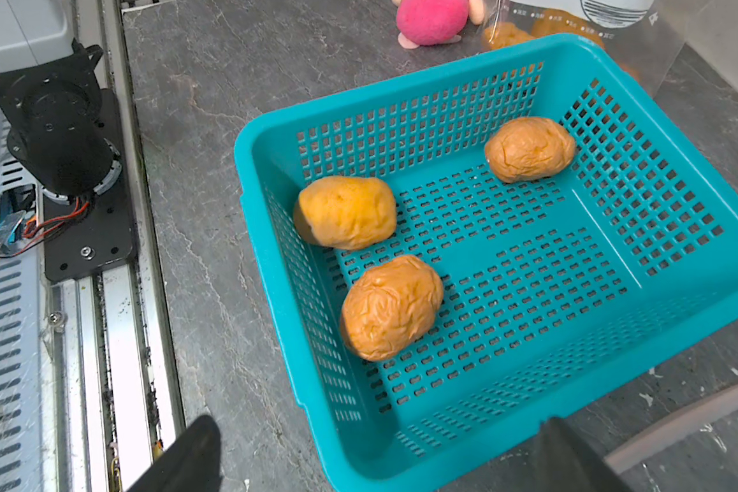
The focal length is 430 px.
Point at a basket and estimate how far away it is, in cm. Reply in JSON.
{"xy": [724, 269], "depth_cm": 33.1}
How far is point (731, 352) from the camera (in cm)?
38.1
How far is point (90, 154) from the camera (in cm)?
37.0
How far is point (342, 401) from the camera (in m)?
0.28
